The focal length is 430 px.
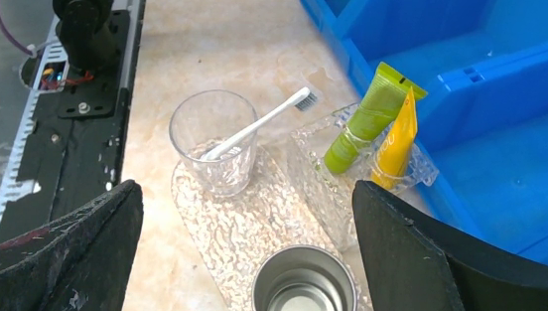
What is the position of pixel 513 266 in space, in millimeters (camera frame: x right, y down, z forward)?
(43, 20, 78)

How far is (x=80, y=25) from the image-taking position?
47.1cm

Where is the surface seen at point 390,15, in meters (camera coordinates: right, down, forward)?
(0.138, -0.167, 0.504)

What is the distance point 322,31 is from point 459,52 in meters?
0.18

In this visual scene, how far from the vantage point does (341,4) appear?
0.62 metres

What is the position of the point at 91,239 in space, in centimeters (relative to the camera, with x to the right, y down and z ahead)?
(-4.3, 2.0, 10.1)

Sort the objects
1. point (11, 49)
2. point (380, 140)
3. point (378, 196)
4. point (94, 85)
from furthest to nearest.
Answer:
point (11, 49) > point (94, 85) > point (380, 140) > point (378, 196)

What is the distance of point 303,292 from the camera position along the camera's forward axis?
0.37 metres

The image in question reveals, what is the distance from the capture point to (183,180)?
1.559 feet

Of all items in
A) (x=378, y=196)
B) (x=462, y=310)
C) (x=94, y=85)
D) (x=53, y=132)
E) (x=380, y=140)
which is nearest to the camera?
(x=462, y=310)

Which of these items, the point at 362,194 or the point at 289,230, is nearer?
the point at 362,194

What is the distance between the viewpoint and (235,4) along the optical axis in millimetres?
634

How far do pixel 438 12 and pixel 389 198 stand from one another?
478 millimetres

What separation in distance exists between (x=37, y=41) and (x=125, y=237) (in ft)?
1.94

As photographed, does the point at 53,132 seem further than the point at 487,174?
Yes

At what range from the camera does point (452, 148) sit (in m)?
0.48

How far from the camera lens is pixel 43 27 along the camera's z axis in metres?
0.61

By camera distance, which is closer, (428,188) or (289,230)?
(428,188)

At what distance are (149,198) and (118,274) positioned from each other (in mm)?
356

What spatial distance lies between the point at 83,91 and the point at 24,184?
135 millimetres

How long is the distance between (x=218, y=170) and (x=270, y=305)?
12.7 cm

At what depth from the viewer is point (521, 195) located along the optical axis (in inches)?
17.78

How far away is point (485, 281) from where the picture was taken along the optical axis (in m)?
0.07
